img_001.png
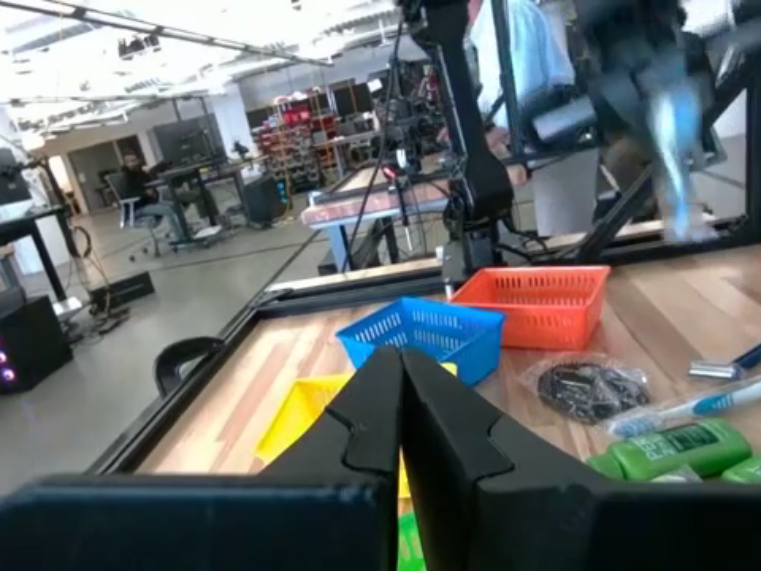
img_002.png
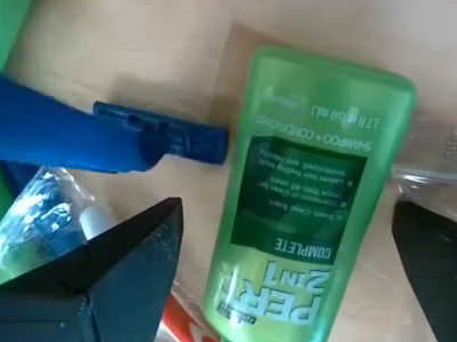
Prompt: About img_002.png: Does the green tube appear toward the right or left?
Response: Right.

